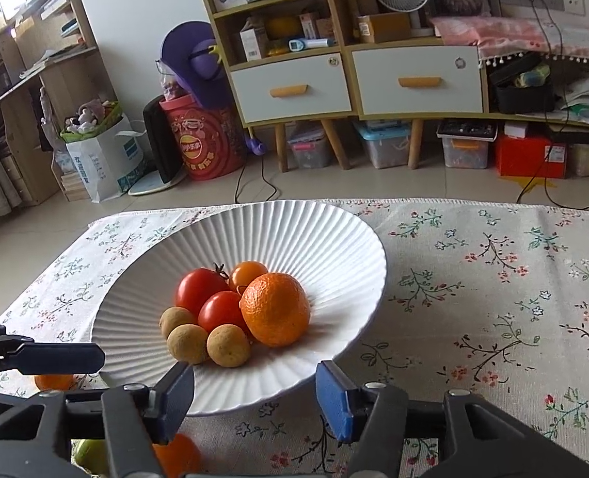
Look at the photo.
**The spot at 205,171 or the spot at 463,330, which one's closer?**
spot at 463,330

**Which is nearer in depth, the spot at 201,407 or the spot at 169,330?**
spot at 201,407

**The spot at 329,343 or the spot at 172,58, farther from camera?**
spot at 172,58

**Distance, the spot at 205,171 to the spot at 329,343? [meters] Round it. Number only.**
1.30

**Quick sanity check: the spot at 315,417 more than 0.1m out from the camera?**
Yes.

